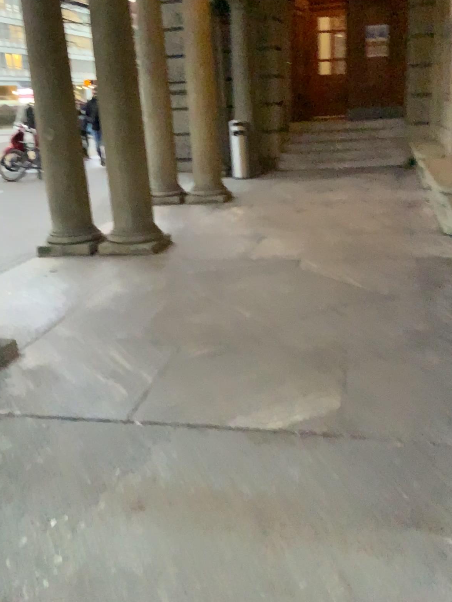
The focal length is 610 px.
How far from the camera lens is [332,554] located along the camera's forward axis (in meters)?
2.02

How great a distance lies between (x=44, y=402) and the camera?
311 cm

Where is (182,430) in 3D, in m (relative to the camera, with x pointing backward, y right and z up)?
(-2.78, -0.19, -0.58)

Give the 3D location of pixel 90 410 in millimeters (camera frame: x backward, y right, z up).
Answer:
(-3003, -657, -532)

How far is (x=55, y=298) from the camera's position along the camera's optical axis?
4677mm

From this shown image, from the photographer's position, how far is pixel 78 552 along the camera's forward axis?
2113mm

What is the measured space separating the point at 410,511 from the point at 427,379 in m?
1.01

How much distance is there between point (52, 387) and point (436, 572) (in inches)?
82.4

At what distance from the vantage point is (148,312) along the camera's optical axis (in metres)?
4.25

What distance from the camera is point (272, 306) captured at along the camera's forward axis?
4185mm

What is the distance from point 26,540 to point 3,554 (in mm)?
88

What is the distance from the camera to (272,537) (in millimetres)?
2117

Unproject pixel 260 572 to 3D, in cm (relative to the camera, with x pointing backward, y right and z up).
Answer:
(-197, 11, -86)

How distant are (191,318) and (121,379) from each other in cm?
91

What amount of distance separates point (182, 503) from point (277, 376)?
3.48ft

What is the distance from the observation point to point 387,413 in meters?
2.79

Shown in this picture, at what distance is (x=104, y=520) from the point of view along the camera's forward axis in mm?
2253

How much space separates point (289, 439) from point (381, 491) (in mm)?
488
